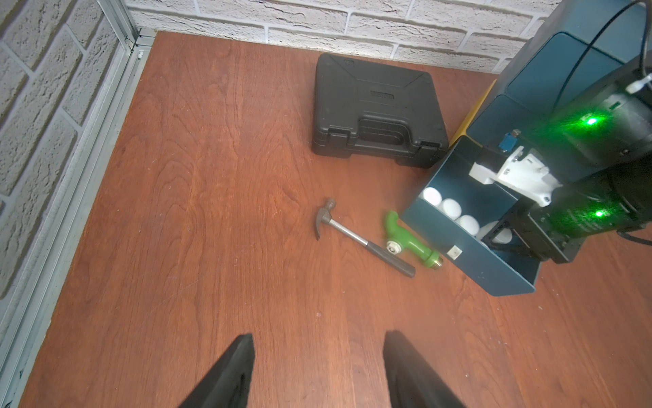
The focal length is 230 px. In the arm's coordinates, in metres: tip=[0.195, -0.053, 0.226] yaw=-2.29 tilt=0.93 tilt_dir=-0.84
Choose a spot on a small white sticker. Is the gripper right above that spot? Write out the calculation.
Small white sticker: at (456, 251)
Going straight down, the gripper lands at: (295, 332)
Gap right in the picture: about 0.232 m
Gap up in the picture: about 0.099 m
Picture right, in the arm's axes = (cos(yaw), sin(yaw)) = (cos(-2.29), sin(-2.29)) = (-0.659, -0.752)
Picture up, in the arm's axes = (-sin(yaw), cos(yaw)) = (0.752, -0.659)
Move = gap right * picture right + gap up * picture up = 0.232 * (-0.659, -0.752) + 0.099 * (0.752, -0.659) = (-0.078, -0.240) m
Goal = tip + move = (0.195, -0.053) + (-0.078, -0.240) = (0.117, -0.293) m
Distance to move = sqrt((-0.078)^2 + (-0.240)^2) = 0.252 m
Lined up (within 0.02 m)? 0.252 >= 0.02, so no
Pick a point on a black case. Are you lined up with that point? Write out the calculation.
Black case: at (377, 106)
Going straight down, the gripper lands at: (295, 332)
Gap right in the picture: about 0.121 m
Gap up in the picture: about 0.323 m
Picture right, in the arm's axes = (cos(yaw), sin(yaw)) = (cos(-2.29), sin(-2.29)) = (-0.659, -0.752)
Picture up, in the arm's axes = (-sin(yaw), cos(yaw)) = (0.752, -0.659)
Move = gap right * picture right + gap up * picture up = 0.121 * (-0.659, -0.752) + 0.323 * (0.752, -0.659) = (0.163, -0.304) m
Goal = tip + move = (0.195, -0.053) + (0.163, -0.304) = (0.358, -0.357) m
Distance to move = sqrt(0.163^2 + (-0.304)^2) = 0.345 m
Lined up (within 0.02 m)? 0.345 >= 0.02, so no
